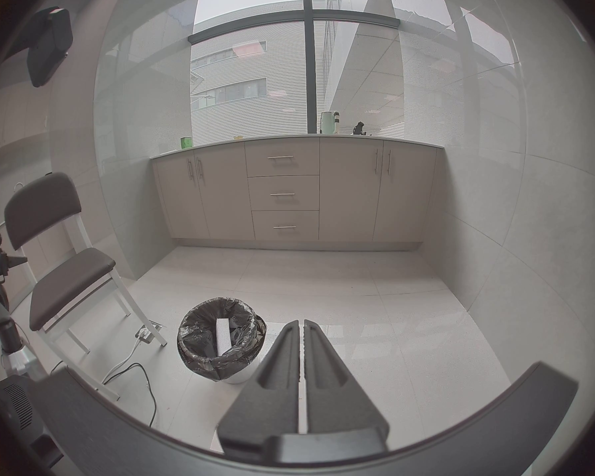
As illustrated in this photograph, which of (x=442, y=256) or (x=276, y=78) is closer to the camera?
(x=442, y=256)

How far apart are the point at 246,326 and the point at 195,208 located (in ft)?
3.38

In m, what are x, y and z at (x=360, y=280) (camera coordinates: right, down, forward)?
(0.375, 0.251, 0.971)

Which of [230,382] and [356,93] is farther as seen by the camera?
[356,93]

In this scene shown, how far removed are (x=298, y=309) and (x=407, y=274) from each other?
0.73 meters

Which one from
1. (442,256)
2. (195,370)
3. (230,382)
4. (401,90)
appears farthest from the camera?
(401,90)

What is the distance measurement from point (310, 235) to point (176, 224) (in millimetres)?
1083

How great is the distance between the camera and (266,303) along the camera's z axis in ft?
2.74

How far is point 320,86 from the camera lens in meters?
1.17

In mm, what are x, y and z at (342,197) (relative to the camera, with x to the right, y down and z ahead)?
(276, -249, 1020)

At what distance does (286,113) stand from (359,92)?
65.5 cm

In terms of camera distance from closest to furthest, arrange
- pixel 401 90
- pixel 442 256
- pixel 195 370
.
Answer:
1. pixel 195 370
2. pixel 442 256
3. pixel 401 90

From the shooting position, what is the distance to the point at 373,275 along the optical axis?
3.283ft

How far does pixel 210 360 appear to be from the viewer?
342mm

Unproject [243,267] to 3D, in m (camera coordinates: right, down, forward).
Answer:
(-0.360, 0.196, 1.114)

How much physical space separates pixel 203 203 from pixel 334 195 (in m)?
0.90

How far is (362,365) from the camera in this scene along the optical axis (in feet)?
1.75

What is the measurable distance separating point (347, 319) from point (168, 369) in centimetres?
79.7

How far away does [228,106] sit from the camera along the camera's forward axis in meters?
1.27

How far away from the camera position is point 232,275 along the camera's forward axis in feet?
3.39

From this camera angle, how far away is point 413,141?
31.94 inches

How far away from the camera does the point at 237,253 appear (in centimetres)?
126.3

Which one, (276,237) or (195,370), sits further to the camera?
(276,237)
